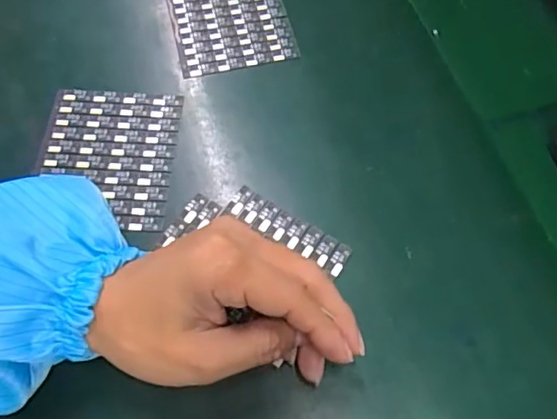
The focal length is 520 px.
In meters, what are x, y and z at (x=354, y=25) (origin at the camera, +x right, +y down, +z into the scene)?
(0.059, -0.143, 0.398)

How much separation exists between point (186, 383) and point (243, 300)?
4.7cm

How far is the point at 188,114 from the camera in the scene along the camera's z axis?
34.4 cm

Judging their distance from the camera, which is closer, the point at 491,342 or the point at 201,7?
the point at 491,342

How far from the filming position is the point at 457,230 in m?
0.312

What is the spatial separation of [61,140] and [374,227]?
0.204 metres

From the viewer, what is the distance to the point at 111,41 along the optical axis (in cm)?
37.5

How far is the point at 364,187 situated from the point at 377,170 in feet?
0.055

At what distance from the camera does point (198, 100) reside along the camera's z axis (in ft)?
1.145

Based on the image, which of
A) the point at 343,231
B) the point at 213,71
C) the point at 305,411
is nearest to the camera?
the point at 305,411

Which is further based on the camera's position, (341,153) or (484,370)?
(341,153)

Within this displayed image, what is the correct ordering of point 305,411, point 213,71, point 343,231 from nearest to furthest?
point 305,411, point 343,231, point 213,71

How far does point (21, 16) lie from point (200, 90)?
0.150 meters

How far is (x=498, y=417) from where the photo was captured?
0.263 m

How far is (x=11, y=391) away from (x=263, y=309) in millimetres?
123

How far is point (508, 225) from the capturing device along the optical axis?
0.317 meters

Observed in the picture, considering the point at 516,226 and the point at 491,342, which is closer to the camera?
the point at 491,342

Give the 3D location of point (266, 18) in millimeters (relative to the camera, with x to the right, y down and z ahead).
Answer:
(-8, -140, 378)

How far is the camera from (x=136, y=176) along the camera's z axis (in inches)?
12.84

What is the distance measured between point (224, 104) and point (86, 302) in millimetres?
169

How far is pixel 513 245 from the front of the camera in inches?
12.21

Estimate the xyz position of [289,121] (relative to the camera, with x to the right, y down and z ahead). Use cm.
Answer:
(0.8, -5.9, 34.9)

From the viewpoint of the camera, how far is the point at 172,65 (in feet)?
1.184
